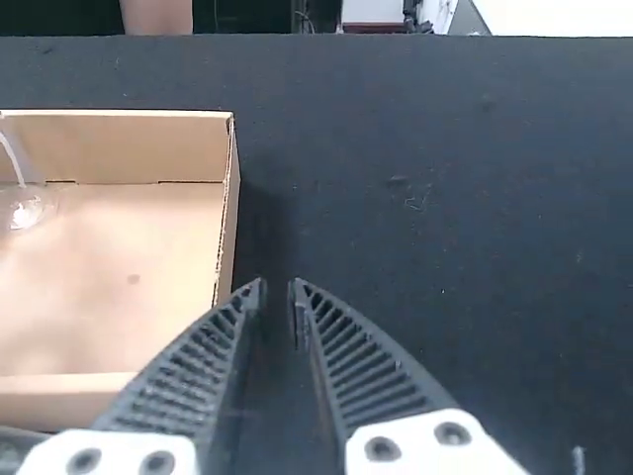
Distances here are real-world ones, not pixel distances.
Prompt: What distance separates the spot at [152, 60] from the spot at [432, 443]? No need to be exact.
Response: About 35 centimeters.

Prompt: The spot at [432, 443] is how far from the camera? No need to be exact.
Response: About 8 centimeters.

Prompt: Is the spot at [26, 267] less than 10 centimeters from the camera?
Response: Nope.

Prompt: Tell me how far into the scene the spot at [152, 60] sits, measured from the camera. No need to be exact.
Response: About 35 centimeters.

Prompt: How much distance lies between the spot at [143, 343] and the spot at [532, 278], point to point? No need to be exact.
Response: About 20 centimeters.

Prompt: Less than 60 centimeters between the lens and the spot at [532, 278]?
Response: Yep.

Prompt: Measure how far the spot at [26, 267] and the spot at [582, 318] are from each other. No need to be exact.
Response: About 28 centimeters.

